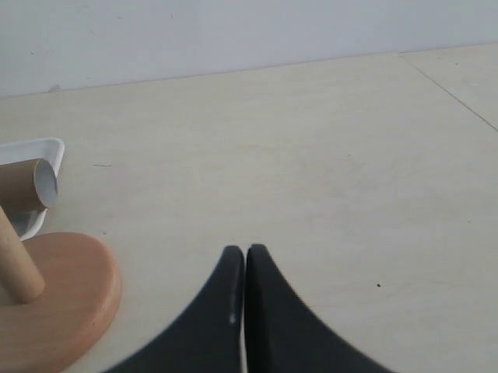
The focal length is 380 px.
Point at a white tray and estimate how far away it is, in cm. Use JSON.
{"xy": [47, 148], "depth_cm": 48.7}
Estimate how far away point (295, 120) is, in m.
0.512
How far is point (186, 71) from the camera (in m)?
0.648
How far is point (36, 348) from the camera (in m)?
0.258
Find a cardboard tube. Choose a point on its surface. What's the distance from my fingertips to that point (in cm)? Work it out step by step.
Where the fingertips would meet: pixel (246, 271), depth ≈ 12.0 cm
Cardboard tube: pixel (28, 182), depth ≈ 35.6 cm
Forward = object depth - fingertip depth = 35.6 - 12.0 = 23.6 cm
Right of the fingertips ≈ -20.1 cm
Down from the fingertips ≈ -2.0 cm
Straight-line distance = √(forward² + right² + down²) = √(23.6² + (-20.1)² + (-2.0)²) = 31.1 cm
